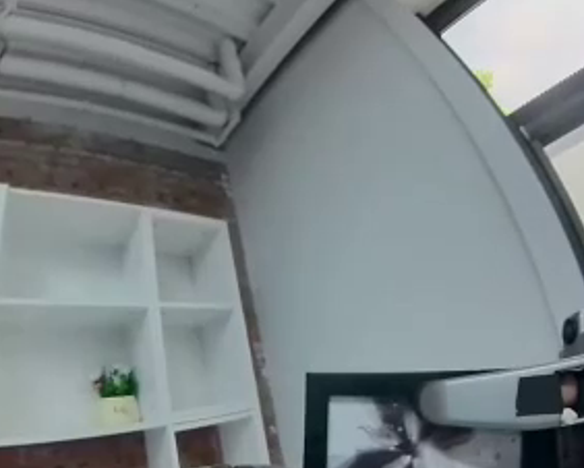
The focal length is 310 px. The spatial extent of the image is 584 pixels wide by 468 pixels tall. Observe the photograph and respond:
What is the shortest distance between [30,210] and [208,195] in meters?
0.93

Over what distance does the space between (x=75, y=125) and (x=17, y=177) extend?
0.42 metres

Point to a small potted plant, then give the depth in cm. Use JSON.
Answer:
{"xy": [119, 390], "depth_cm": 70.6}

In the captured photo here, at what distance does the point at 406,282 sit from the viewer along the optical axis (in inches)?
37.73

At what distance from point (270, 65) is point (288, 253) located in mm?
929

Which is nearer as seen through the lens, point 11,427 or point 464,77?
point 11,427

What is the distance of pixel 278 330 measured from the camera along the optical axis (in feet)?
4.22

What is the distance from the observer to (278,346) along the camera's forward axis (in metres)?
1.27

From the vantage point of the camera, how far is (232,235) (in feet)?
5.12

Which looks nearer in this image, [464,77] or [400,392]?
[400,392]

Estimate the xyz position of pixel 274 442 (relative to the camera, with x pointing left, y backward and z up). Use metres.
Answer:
(0.043, -1.120, -0.859)

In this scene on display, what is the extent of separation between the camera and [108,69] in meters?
1.16

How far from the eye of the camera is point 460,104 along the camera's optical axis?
92.4cm

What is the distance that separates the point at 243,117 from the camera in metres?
1.75

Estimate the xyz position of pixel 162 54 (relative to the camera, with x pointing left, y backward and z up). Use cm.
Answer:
(47.2, -114.7, 73.5)

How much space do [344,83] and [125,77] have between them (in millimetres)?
902

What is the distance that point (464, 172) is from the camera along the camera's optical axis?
900mm

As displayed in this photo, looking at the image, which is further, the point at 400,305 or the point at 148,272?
the point at 400,305
